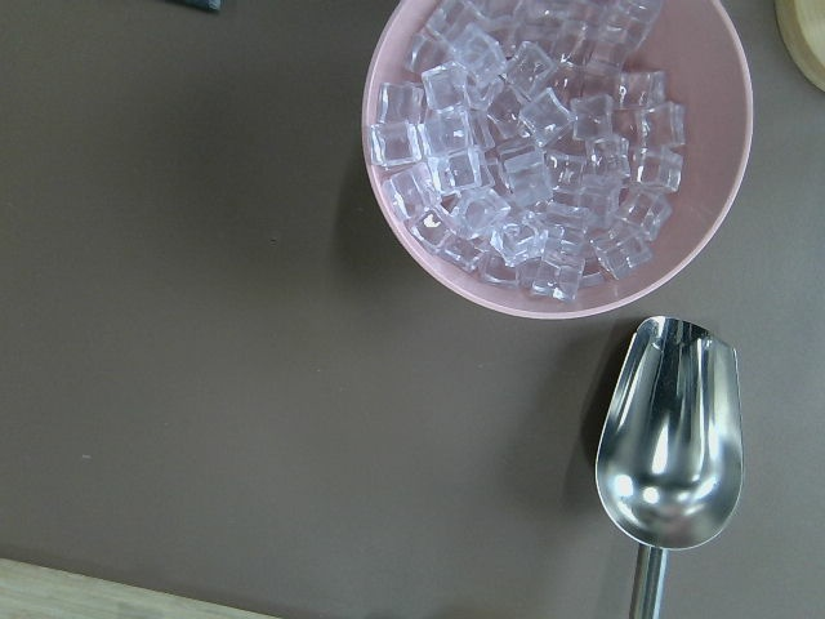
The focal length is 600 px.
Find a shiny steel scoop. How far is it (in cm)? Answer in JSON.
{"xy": [668, 458], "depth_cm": 40.0}
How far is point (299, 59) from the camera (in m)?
0.391
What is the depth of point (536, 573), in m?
0.436
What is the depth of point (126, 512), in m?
0.428
